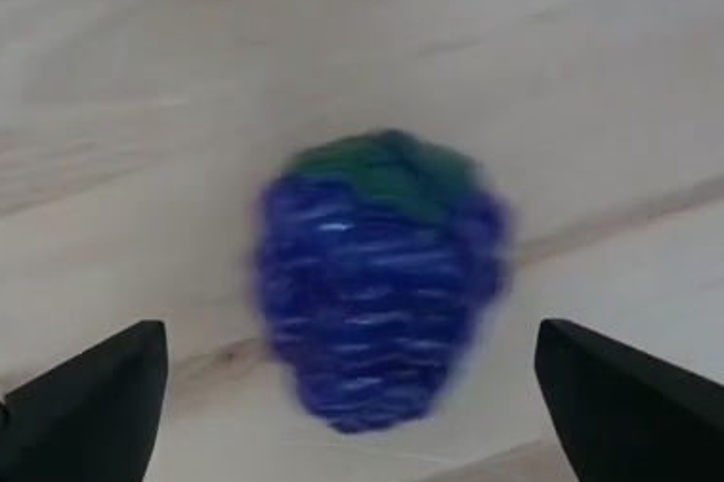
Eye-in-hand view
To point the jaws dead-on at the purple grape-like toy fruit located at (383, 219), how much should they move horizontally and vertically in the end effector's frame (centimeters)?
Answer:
Right: 0.3 cm and up: 2.5 cm.
